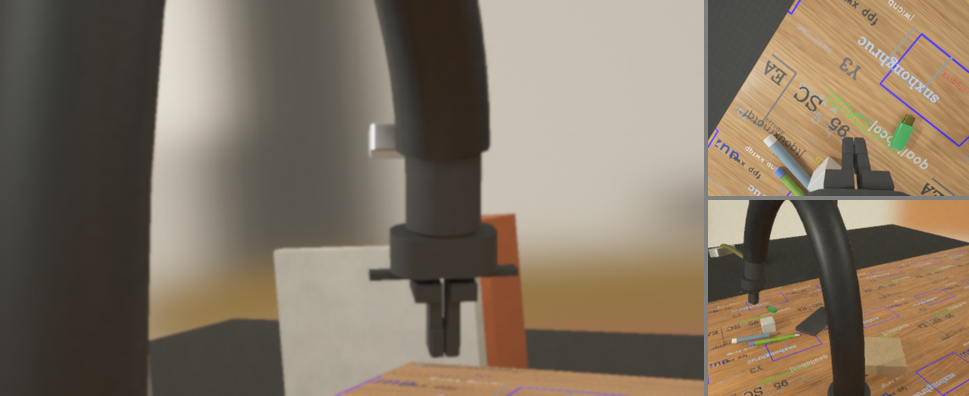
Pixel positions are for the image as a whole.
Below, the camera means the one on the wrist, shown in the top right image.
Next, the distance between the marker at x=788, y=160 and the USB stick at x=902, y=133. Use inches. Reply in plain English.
The distance of the marker at x=788, y=160 from the USB stick at x=902, y=133 is about 6.4 in.

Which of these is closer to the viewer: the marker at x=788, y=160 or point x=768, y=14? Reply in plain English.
Comparing the marker at x=788, y=160 with point x=768, y=14, the nearer to the camera is the marker at x=788, y=160.

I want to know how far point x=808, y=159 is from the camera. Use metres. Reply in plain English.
The distance between the lens and point x=808, y=159 is 0.230 m.

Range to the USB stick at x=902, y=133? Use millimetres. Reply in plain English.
The distance between the lens and the USB stick at x=902, y=133 is 200 mm.

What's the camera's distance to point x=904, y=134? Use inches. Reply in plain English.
The distance between the lens and point x=904, y=134 is 7.9 in.

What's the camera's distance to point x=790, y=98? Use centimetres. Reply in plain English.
The estimated depth of point x=790, y=98 from the camera is 21.6 cm.

